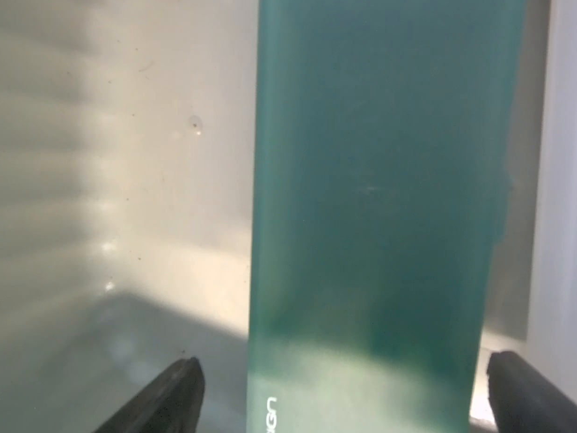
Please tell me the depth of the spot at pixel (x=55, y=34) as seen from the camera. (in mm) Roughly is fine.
Looks like 121 mm.
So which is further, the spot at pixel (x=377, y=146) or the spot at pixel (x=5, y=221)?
The spot at pixel (x=5, y=221), by depth.
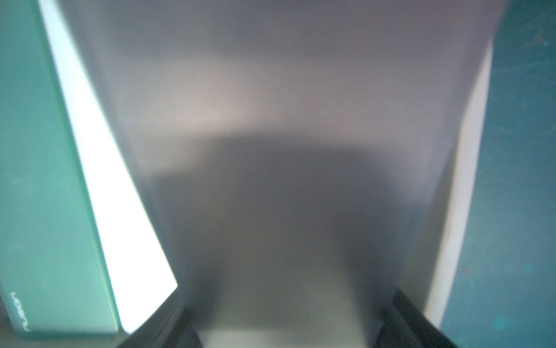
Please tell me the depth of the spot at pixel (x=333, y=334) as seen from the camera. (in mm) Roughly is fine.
Looks like 77 mm.
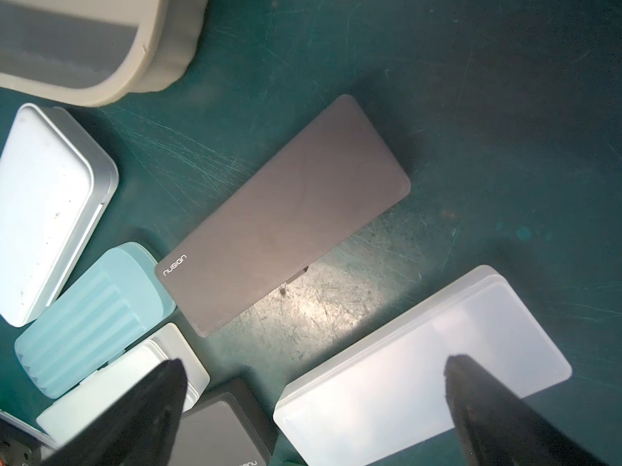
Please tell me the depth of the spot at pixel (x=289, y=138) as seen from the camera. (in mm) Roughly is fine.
Looks like 196 mm.
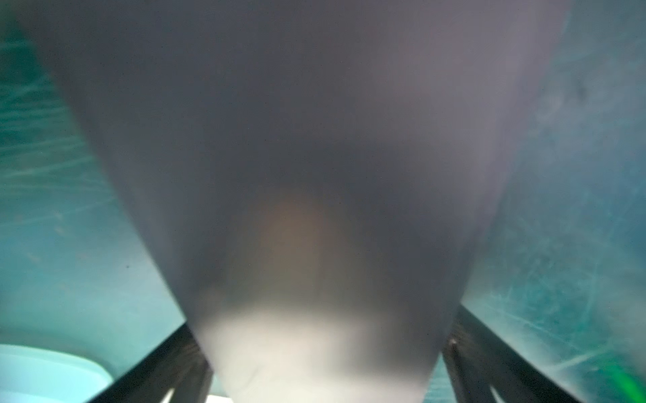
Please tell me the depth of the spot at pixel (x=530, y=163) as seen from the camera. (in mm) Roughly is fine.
Looks like 66 mm.
